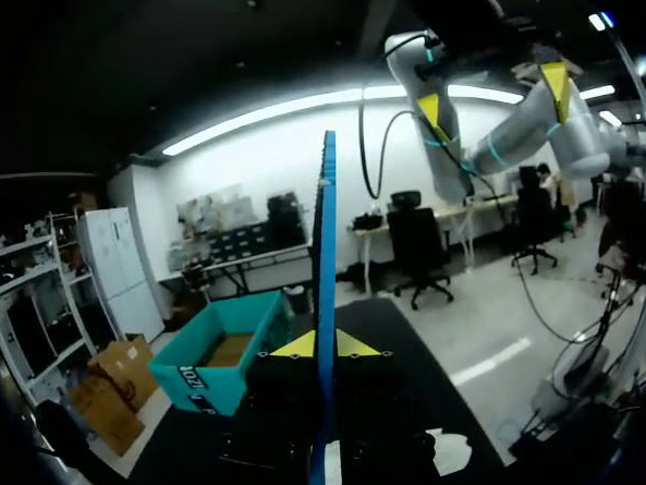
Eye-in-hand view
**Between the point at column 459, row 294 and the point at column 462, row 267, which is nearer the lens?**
The point at column 459, row 294.

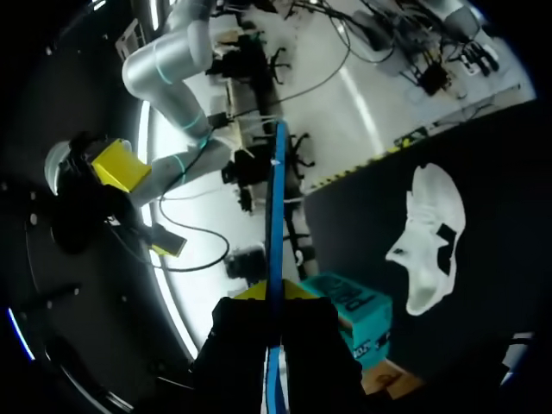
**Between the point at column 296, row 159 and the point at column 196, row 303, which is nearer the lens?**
The point at column 296, row 159.

